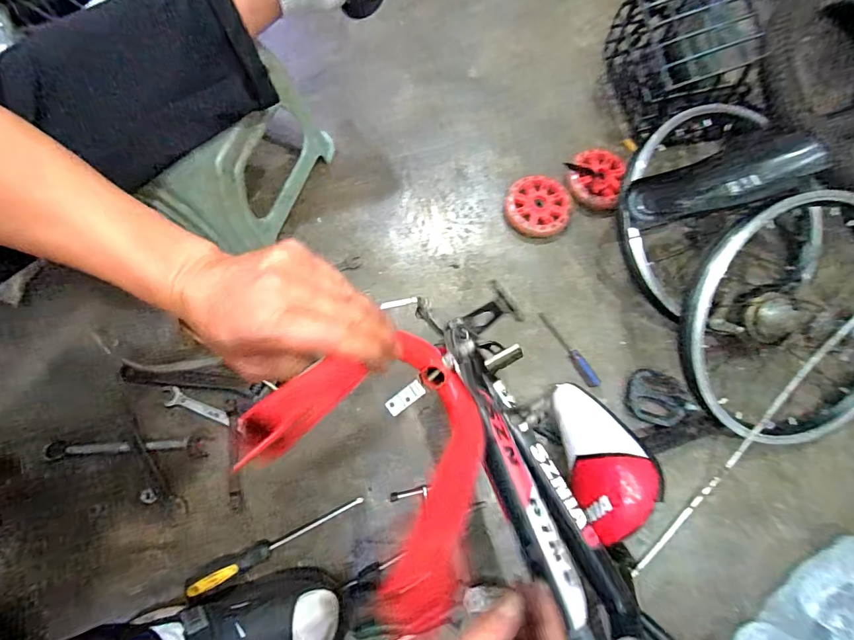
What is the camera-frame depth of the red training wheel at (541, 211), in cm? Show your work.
Edges: (502, 207), (573, 207)
Real span parallel to the image plane ≈ 11.0 cm
Apparent span = 573 − 502 = 71 px
Focal length ≈ 430 px
Distance = focal length × real span ÷ apparent span = 430 × 11.0 ÷ 71 = 66.6 cm
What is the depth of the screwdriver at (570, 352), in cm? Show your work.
Edges: (543, 313), (595, 387)
Real span parallel to the image plane ≈ 13.0 cm
Apparent span = √((595 − 543)² + (387 − 313)²) = 90 px
Distance = focal length × real span ÷ apparent span = 430 × 13.0 ÷ 90 = 62.1 cm
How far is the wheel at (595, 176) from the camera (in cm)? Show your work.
Edges: (595, 148), (595, 211)
Real span parallel to the image plane ≈ 10.0 cm
Apparent span = 211 − 148 = 63 px
Distance = focal length × real span ÷ apparent span = 430 × 10.0 ÷ 63 = 68.3 cm
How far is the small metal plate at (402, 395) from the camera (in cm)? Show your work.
Edges: (388, 411), (422, 385)
Real span parallel to the image plane ≈ 4.0 cm
Apparent span = √((422 − 388)² + (411 − 385)²) = 43 px
Distance = focal length × real span ÷ apparent span = 430 × 4.0 ÷ 43 = 40.0 cm
